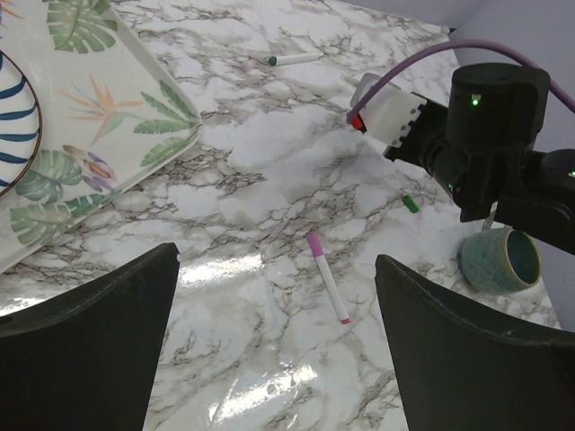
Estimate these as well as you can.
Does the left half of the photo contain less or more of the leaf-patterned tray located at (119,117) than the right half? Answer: more
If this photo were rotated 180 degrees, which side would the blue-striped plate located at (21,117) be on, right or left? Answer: right
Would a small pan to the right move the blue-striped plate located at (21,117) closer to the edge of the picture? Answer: yes
